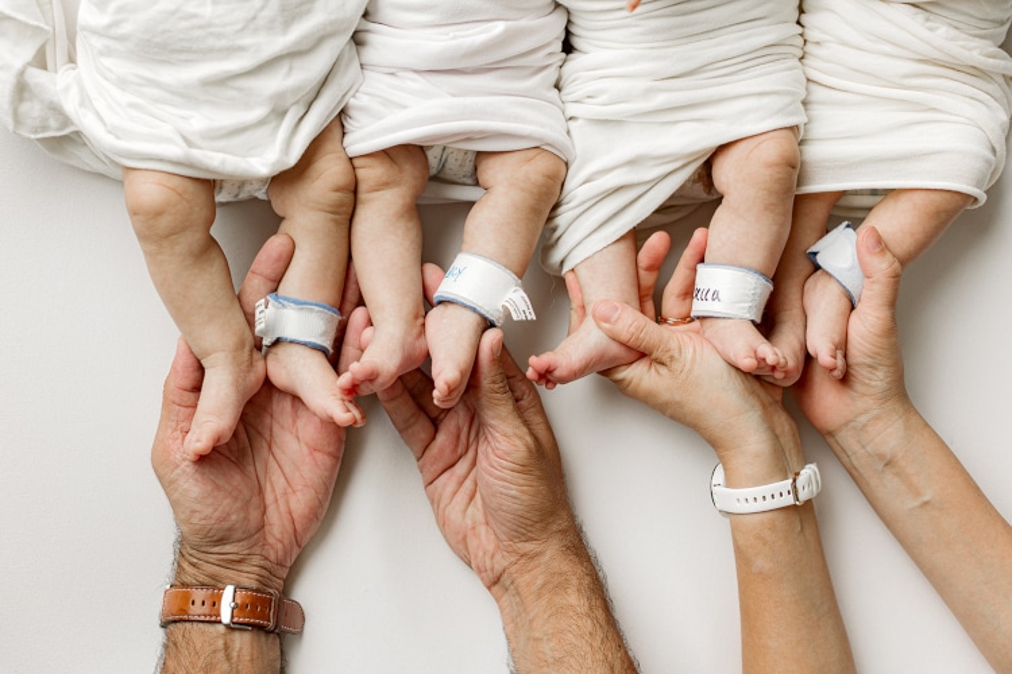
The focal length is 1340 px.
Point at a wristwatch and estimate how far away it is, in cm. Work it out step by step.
Pixel: (231, 608)
Edges: (162, 601), (304, 615)
Apparent span = sqrt((304 - 162)^2 + (615 - 601)^2) = 143 px
Real span: about 7.6 cm
Distance from the camera = focal length * real span / apparent span = 1340 * 7.6 / 143 = 71.2 cm
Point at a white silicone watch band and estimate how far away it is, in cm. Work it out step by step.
Pixel: (765, 492)
Edges: (713, 498), (821, 485)
Apparent span = sqrt((821 - 713)^2 + (498 - 485)^2) = 109 px
Real span: about 5.8 cm
Distance from the camera = focal length * real span / apparent span = 1340 * 5.8 / 109 = 71.3 cm
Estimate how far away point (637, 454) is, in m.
0.767
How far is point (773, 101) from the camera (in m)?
0.703
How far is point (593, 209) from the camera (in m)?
0.716
